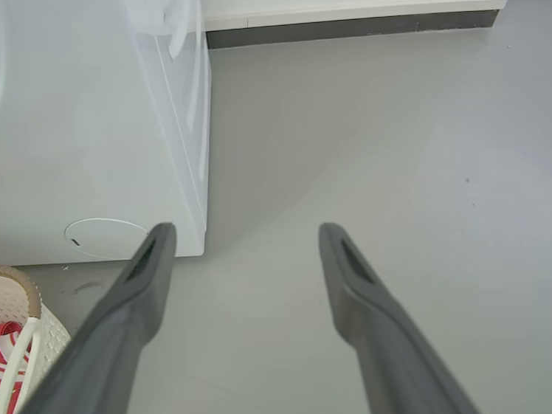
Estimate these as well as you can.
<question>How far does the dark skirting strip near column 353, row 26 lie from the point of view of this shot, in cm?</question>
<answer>~88.6 centimetres.</answer>
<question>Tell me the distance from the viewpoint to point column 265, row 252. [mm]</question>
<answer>~559 millimetres.</answer>
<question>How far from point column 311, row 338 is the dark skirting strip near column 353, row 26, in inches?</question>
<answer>~29.2 inches.</answer>
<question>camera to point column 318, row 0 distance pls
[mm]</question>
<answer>~835 millimetres.</answer>
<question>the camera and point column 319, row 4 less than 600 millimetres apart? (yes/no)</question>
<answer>No.</answer>
